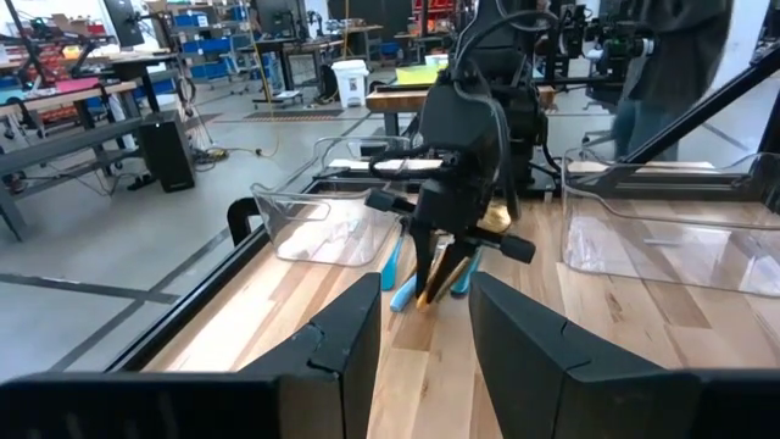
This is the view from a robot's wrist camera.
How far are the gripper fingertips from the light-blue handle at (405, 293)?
About 35 centimeters
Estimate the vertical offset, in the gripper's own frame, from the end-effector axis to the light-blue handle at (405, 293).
18 centimeters down
